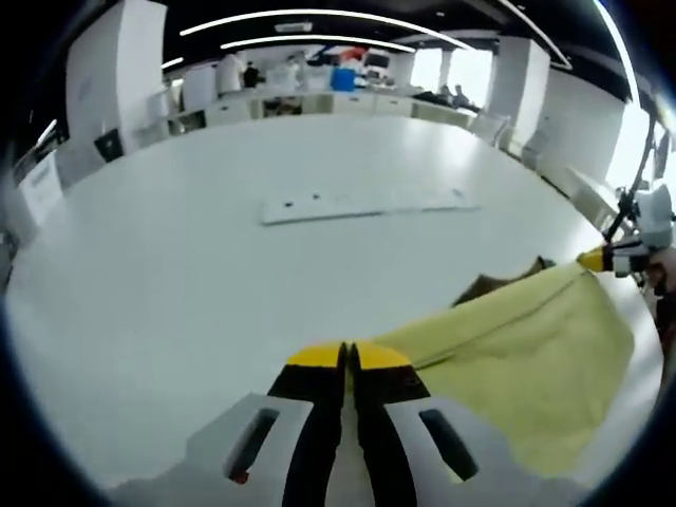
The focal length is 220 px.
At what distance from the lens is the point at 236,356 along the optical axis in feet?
0.378

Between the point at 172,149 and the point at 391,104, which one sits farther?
the point at 391,104

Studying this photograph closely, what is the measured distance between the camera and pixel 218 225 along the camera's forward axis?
204mm

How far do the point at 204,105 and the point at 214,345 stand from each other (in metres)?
2.139

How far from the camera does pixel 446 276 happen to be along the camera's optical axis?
0.174 m

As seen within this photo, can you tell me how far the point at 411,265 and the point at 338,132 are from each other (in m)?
0.410

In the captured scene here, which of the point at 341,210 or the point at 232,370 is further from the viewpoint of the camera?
the point at 341,210

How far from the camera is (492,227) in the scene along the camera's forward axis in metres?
0.235

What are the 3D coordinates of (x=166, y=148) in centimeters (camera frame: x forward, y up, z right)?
(44.5, 29.3, -52.4)

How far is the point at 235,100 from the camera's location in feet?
4.644

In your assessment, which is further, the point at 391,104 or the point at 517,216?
the point at 391,104

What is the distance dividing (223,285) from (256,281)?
2.7 cm

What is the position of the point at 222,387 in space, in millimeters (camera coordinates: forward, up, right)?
(99, -81, -73)

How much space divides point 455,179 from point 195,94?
2.095 meters

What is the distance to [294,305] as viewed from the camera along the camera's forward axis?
14.7 centimetres

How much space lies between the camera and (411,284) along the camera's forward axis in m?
0.167

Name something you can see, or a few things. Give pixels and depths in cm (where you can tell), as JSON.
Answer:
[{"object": "flat white board", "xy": [364, 204], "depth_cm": 24.4}, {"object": "white table", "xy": [211, 275], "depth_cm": 15.9}, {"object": "yellow garment", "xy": [528, 359]}]

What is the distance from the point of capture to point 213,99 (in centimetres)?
143.7
